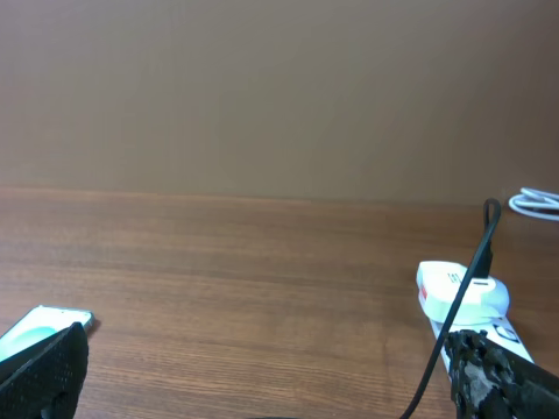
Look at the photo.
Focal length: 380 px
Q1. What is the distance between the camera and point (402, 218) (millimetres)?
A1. 586 mm

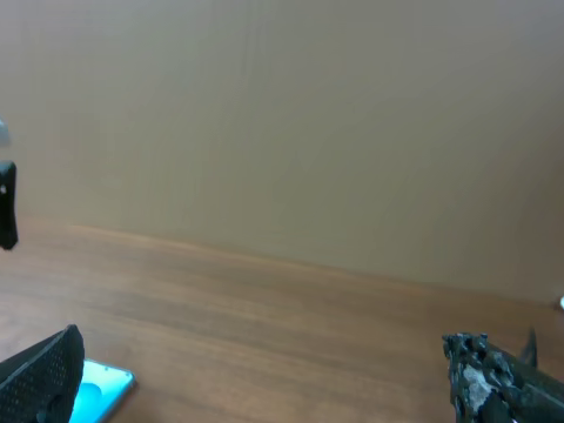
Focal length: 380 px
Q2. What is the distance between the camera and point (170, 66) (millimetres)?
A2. 614 mm

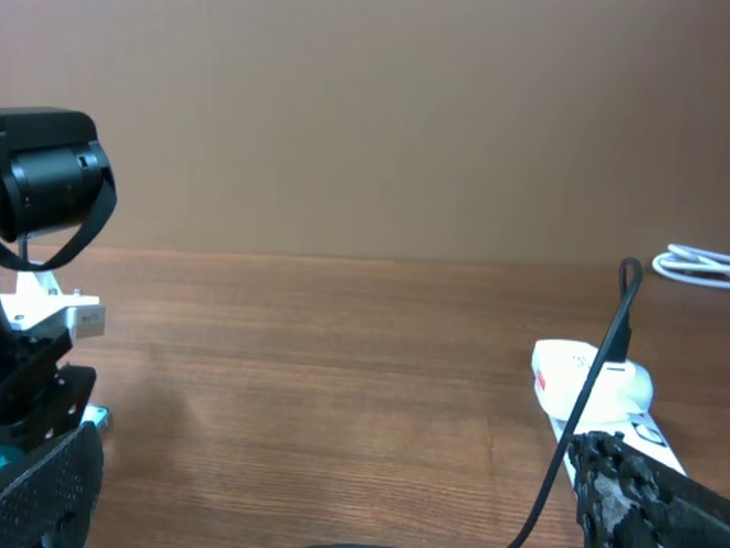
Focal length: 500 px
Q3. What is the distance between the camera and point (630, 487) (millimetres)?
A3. 80 mm

